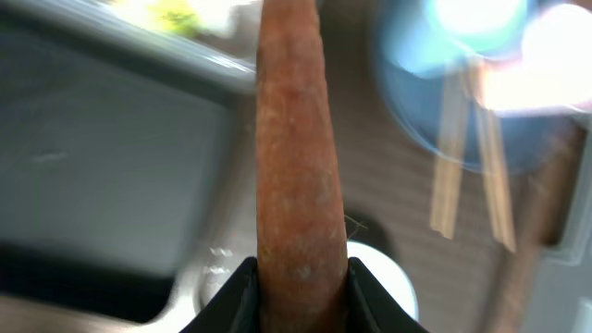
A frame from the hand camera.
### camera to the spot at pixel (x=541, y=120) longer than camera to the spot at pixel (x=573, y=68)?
Yes.

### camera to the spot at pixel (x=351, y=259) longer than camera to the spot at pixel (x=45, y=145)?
No.

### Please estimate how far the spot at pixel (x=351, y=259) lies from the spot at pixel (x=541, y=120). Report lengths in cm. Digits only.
29.9

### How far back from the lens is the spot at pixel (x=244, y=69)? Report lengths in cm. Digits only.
26.4

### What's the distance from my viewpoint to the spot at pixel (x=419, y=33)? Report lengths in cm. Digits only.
23.5

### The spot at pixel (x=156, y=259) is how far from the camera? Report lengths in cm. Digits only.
24.9

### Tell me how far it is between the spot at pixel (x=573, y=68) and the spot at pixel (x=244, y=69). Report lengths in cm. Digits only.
26.3

